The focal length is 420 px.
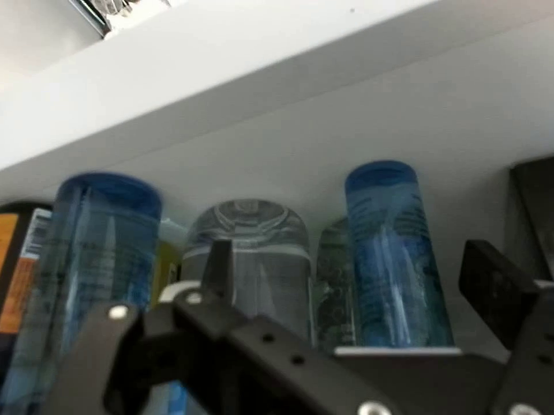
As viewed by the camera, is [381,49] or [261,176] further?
[261,176]

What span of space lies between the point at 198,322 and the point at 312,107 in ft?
0.277

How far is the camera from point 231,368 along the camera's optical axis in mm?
94

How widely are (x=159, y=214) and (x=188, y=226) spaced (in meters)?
0.029

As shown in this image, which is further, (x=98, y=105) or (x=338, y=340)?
(x=338, y=340)

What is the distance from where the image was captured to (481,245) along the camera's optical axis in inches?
5.88

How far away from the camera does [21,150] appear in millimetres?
176

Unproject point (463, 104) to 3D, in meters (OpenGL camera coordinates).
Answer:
(0.065, 0.036, -0.150)

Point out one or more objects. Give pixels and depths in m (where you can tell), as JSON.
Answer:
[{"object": "wider blue-tinted bottle", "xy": [104, 242], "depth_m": 0.169}, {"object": "clear bottle", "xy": [268, 276]}, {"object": "white bottom shelf", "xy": [251, 98], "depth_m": 0.145}, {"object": "blue bottle", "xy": [393, 248], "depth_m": 0.158}]

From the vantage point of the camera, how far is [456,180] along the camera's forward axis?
19.2cm

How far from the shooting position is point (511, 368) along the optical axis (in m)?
0.082

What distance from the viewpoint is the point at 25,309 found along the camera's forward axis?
0.529 feet

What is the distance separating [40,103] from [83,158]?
0.042 metres

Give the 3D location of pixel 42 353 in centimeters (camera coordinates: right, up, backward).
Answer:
(-8.3, -5.2, -14.8)

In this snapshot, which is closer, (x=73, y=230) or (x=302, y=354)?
(x=302, y=354)

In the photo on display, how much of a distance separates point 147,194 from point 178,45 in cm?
6.6

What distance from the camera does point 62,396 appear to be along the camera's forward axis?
0.080 meters

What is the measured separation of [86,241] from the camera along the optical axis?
16.7cm
